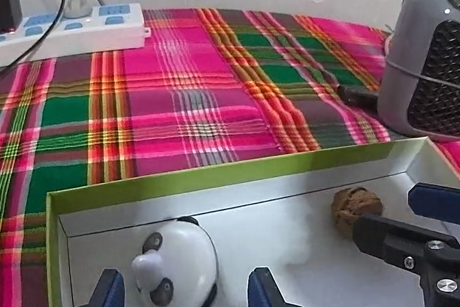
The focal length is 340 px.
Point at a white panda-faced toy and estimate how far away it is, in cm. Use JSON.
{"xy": [178, 277], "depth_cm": 13.3}
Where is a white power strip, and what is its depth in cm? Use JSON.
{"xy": [33, 33], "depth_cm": 28.2}
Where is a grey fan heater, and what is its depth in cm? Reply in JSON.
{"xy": [441, 62], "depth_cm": 18.6}
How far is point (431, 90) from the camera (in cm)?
20.2
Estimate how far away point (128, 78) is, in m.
0.272
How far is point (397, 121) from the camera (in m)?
0.233
